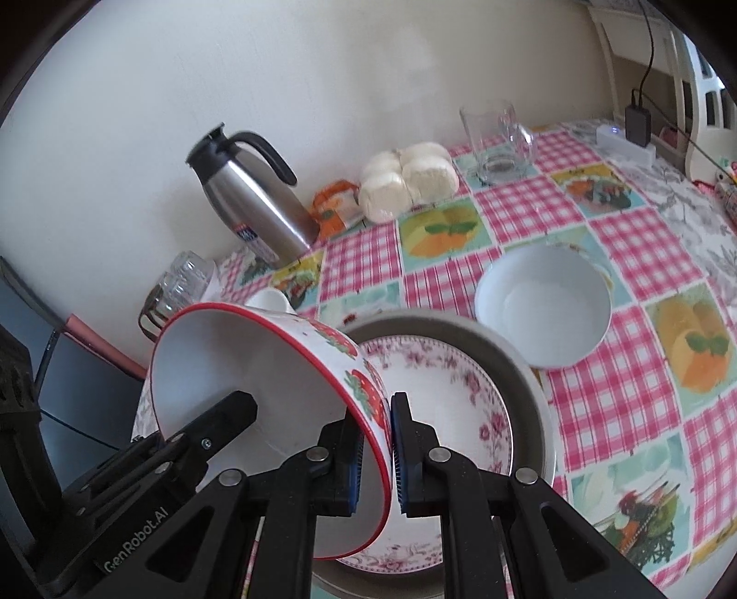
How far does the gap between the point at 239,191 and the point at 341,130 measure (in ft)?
0.811

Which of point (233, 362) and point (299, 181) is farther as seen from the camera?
point (299, 181)

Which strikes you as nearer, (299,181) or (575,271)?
(575,271)

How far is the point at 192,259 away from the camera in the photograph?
0.600 metres

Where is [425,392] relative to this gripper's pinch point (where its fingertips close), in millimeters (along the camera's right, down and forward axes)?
(40, 17, 90)

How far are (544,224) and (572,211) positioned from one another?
0.048 metres

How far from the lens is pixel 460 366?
19.8 centimetres

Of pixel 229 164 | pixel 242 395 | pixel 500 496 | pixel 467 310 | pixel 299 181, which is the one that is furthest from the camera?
pixel 299 181

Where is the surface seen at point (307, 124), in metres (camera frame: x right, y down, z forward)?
(-0.132, -0.398, 0.450)

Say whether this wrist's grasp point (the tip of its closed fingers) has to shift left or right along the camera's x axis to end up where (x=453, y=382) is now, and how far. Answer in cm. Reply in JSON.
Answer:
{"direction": "right", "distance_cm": 5.9}

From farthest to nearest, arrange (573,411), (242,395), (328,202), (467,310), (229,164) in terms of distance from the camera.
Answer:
(328,202) → (229,164) → (467,310) → (573,411) → (242,395)

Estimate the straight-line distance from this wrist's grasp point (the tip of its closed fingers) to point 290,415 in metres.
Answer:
0.052

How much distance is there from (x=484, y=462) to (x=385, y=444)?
0.405 ft

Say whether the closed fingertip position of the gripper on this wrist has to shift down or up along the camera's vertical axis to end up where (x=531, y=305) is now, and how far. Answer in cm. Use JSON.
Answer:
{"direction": "up", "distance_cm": 5.4}

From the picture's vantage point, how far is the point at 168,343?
0.349 feet

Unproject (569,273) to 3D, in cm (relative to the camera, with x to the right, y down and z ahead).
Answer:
(16.8, -4.4, 19.8)

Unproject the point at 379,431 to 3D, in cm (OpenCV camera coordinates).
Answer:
(0.2, 3.2, 8.2)

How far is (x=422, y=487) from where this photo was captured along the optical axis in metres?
0.068

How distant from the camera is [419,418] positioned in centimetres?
21.3

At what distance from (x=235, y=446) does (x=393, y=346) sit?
0.468 ft

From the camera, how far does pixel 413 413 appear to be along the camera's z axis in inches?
8.58

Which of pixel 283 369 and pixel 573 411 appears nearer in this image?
pixel 283 369

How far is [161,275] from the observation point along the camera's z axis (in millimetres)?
675

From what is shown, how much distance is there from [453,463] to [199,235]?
0.813m

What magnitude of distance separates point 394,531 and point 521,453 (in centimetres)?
10.5

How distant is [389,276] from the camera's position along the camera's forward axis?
0.354 metres

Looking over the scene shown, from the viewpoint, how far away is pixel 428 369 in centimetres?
22.1
